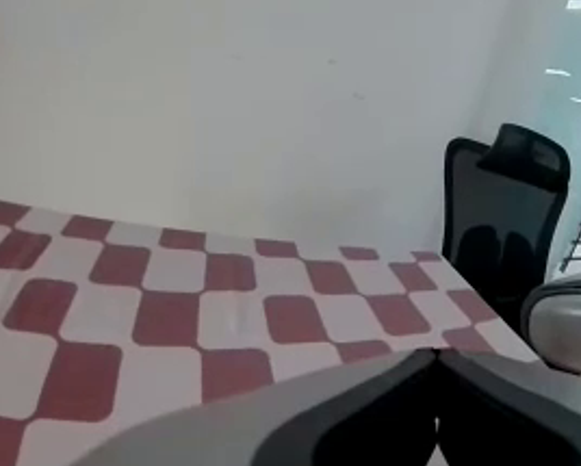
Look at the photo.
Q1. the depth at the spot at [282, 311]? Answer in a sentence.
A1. The estimated depth of the spot at [282, 311] from the camera is 41.0 centimeters.

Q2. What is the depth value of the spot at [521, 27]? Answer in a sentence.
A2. The camera is separated from the spot at [521, 27] by 90.1 centimeters.

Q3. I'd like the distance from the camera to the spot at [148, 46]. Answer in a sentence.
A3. From the viewpoint of this photo, the spot at [148, 46] is 85.4 centimeters away.

